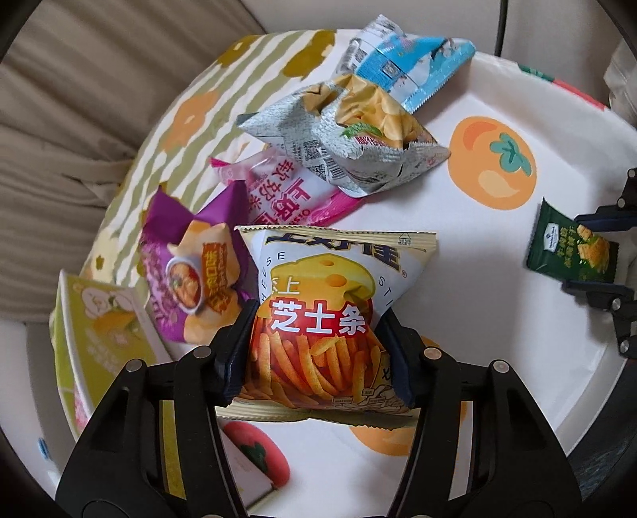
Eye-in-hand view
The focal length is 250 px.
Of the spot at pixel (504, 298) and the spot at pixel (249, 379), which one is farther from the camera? The spot at pixel (504, 298)
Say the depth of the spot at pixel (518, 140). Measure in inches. 6.0 in
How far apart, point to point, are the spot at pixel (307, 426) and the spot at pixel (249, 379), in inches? 5.2 in
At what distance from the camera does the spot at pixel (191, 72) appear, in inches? 32.8 in
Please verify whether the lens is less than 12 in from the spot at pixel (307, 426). Yes
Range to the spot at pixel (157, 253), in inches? 5.5 in
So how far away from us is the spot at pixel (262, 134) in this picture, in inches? 5.7 in
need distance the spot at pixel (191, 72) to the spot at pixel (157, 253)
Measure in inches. 46.5 in
